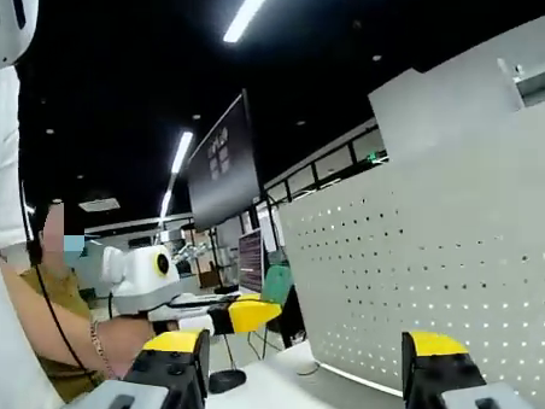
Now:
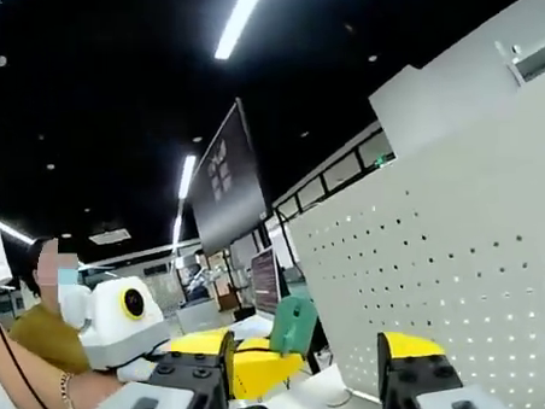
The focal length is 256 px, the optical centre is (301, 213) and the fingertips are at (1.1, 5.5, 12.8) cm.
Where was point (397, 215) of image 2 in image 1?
[383, 210]
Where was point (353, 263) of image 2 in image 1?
[339, 248]
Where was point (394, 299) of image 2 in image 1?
[374, 283]
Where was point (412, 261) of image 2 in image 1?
[394, 250]
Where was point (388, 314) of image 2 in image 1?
[366, 295]
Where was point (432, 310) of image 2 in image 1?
[408, 294]
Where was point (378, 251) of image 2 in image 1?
[362, 239]
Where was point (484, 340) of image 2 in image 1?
[461, 326]
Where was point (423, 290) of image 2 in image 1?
[402, 276]
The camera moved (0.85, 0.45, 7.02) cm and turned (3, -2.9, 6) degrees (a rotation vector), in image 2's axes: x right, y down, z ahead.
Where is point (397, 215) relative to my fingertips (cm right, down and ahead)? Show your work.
In image 1: (383, 210)
Lens distortion: too large to triangulate
Depth by eye ≈ 27.5 cm
Right of the camera ≈ 10.8 cm
Down from the camera ≈ 0.2 cm
Offset = (right, down, depth) − fingertips = (10.8, 0.2, 27.5) − (1.1, 5.5, 12.8) = (9.7, -5.3, 14.7) cm
Would the fingertips close on that exact spot? no
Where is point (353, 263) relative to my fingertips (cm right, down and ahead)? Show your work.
In image 1: (339, 248)
Lens distortion: small
Corrected for the turn = (339, 248) rotated by (-3, 2.9, -6) degrees = (357, 257)
Disparity in y = 257 − 263 = -6 px, too small to triangulate
Depth by eye ≈ 35.2 cm
Right of the camera ≈ 7.4 cm
Down from the camera ≈ 7.1 cm
Offset = (right, down, depth) − fingertips = (7.4, 7.1, 35.2) − (1.1, 5.5, 12.8) = (6.3, 1.6, 22.4) cm
Would the fingertips close on that exact spot? no
